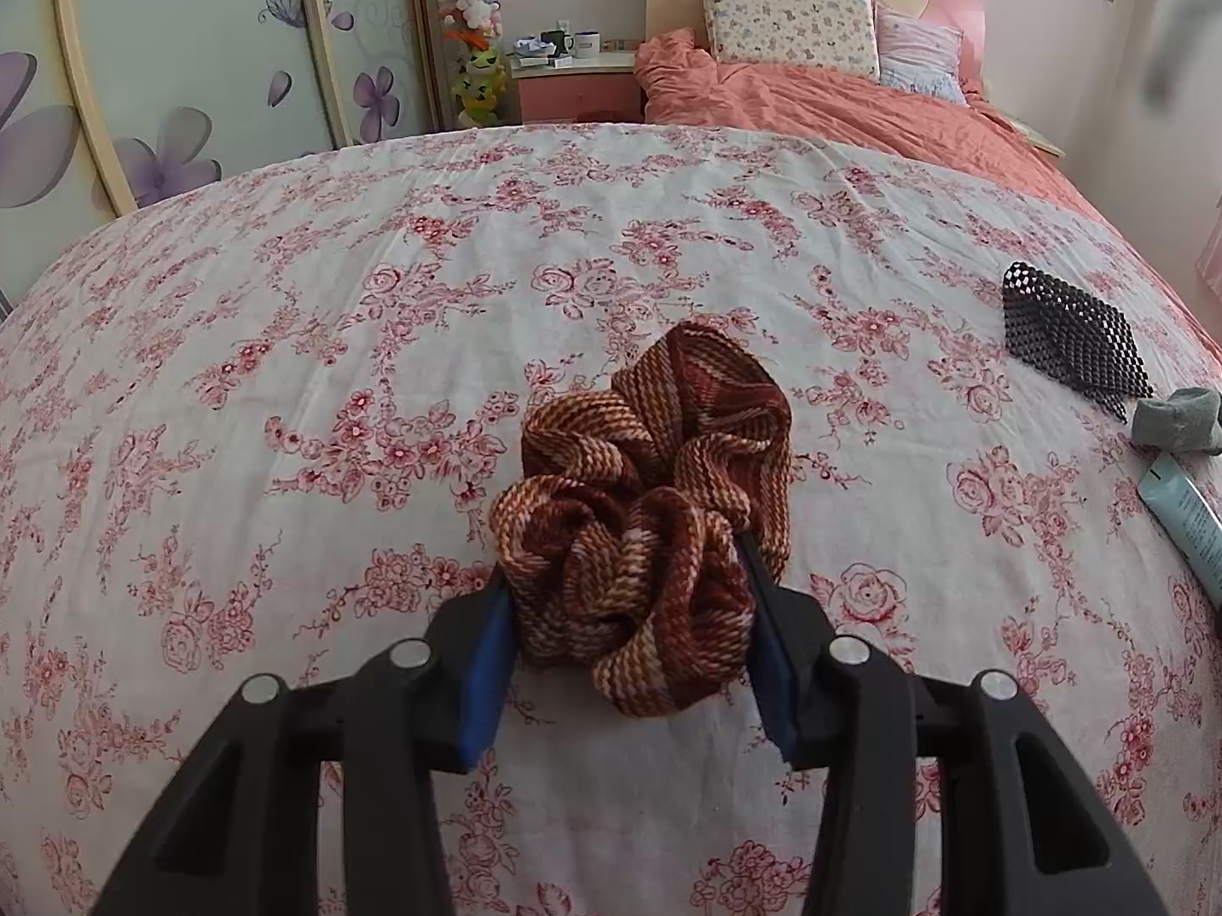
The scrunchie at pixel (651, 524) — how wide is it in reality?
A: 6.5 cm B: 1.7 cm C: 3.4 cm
A
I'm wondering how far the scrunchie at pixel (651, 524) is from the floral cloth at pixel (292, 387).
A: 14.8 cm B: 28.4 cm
A
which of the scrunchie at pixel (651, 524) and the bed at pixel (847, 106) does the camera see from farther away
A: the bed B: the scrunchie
A
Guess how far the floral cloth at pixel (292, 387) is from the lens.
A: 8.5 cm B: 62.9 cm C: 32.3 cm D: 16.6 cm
D
